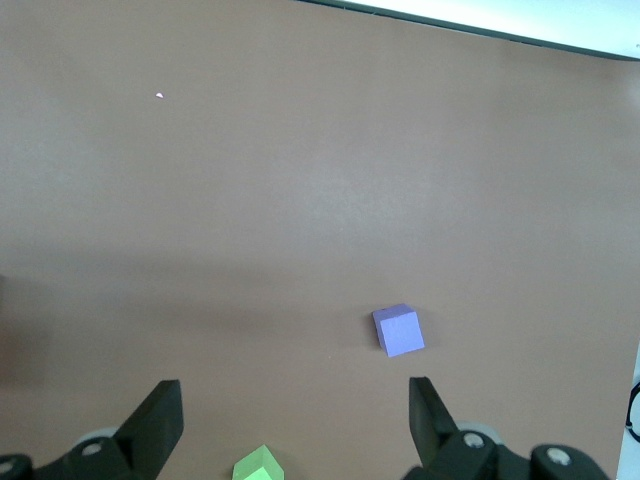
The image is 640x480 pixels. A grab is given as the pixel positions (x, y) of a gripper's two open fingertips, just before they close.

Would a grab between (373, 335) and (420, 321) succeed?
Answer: Yes

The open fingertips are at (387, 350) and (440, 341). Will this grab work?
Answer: No

